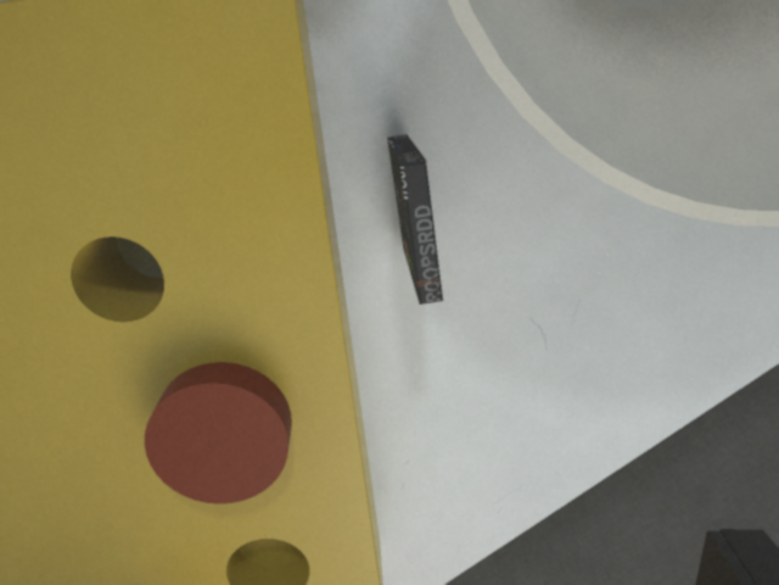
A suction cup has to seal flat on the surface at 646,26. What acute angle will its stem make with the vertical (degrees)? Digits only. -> 59
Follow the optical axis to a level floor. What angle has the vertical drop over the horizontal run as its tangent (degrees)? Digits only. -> 69
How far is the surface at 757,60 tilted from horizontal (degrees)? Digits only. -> 60
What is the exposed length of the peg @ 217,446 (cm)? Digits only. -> 1.3
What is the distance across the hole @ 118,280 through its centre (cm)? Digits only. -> 2.6
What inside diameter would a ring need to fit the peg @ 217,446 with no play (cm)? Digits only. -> 4.2
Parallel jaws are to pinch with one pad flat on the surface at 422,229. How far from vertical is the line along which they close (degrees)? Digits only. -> 0
